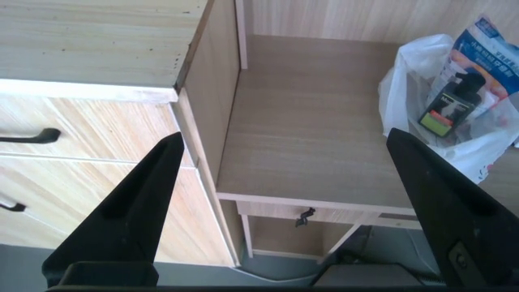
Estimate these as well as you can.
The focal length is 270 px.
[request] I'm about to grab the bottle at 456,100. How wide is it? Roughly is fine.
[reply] ~0.06 m
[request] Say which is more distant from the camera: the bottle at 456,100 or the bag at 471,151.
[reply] the bottle
